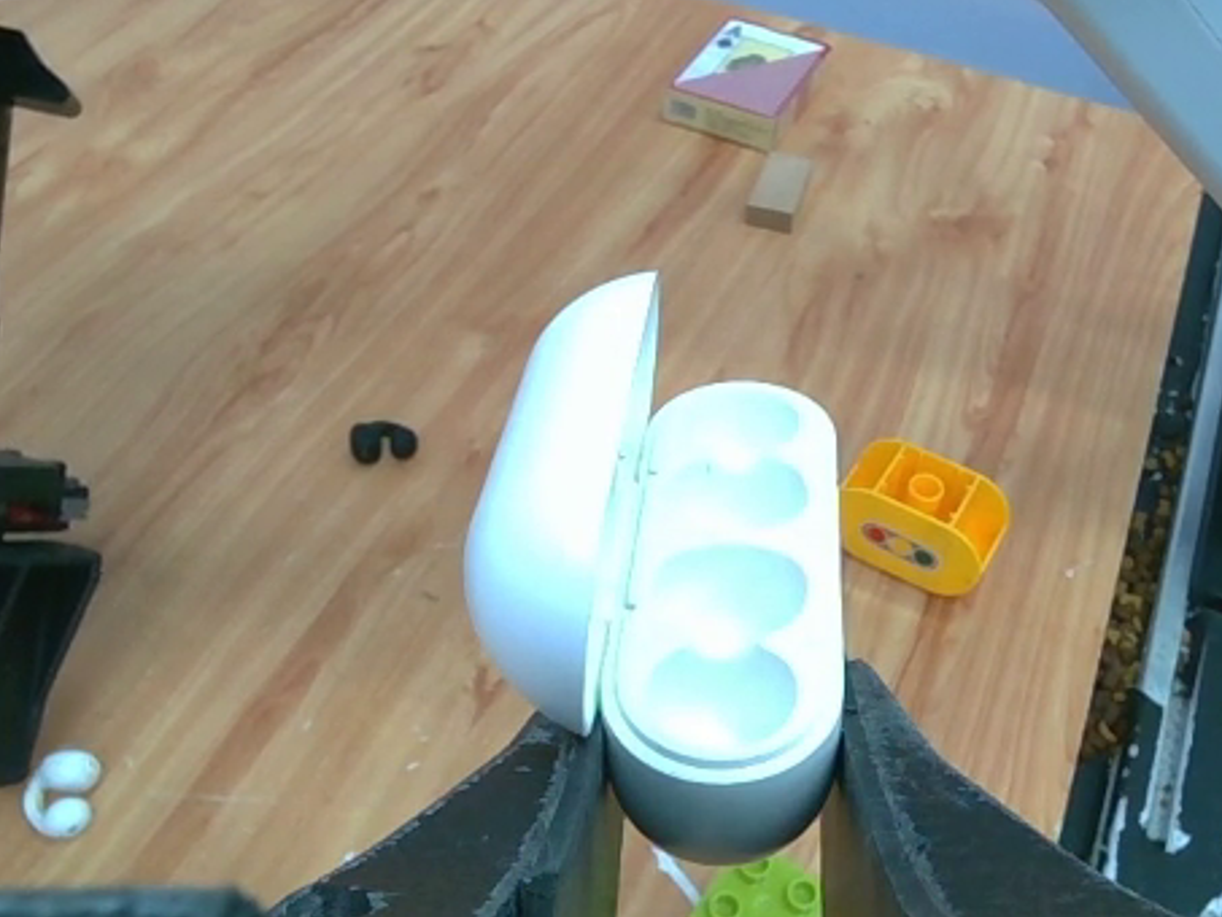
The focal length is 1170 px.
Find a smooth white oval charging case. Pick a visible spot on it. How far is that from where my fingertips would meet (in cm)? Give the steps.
Where the fingertips would meet: at (727, 676), depth ≈ 14.9 cm
Smooth white oval charging case: at (648, 554), depth ≈ 12.1 cm
Forward = object depth - fingertip depth = 12.1 - 14.9 = -2.8 cm
Right of the fingertips ≈ -0.8 cm
Down from the fingertips ≈ -1.6 cm
Distance = √(forward² + right² + down²) = √((-2.8)² + (-0.8)² + (-1.6)²) = 3.3 cm
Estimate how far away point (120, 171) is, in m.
0.58
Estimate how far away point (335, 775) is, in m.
0.39
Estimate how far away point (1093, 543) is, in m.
0.48
